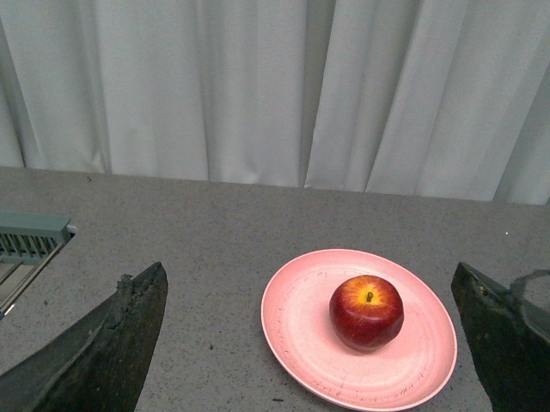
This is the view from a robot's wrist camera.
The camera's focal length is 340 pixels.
Taking x to grow rightward, would the offset dx = x_centre - x_object for the apple be negative or positive?
negative
Would a rightward sideways sweep of the gripper, in the camera's view, be the direction that could clip the apple?
yes
A crop window starts centred on the image; to move it farther from the plate at (396,378), should it slide right or left?
left
Scanning this image right to left, as in Arabic, would you reach the plate at (396,378) before or after the centre?
before
